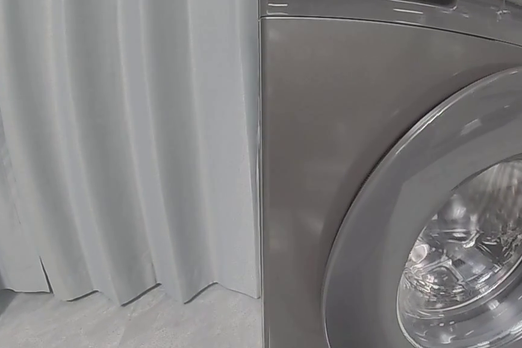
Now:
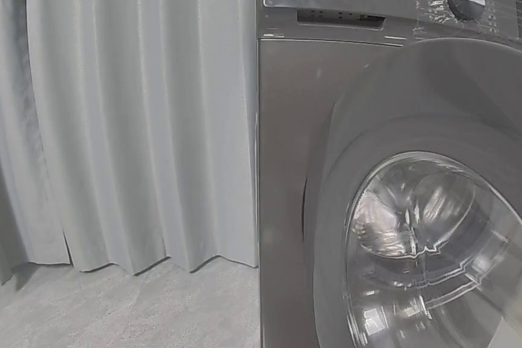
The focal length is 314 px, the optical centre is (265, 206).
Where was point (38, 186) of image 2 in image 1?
[9, 207]
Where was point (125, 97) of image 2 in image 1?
[102, 103]
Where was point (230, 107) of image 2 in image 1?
[227, 114]
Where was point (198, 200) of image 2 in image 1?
[191, 223]
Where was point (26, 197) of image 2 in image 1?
out of view
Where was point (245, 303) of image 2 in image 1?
[246, 344]
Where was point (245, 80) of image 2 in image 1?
[245, 82]
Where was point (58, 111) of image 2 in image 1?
[26, 121]
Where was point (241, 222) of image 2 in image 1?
[241, 249]
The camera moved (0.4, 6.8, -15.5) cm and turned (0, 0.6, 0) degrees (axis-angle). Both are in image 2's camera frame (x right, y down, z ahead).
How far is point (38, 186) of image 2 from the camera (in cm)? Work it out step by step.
Match in image 1: (9, 207)
Lens distortion: too large to triangulate
Depth by eye ≈ 91.4 cm
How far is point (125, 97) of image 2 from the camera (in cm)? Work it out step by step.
Match in image 1: (102, 103)
Lens distortion: too large to triangulate
Depth by eye ≈ 86.8 cm
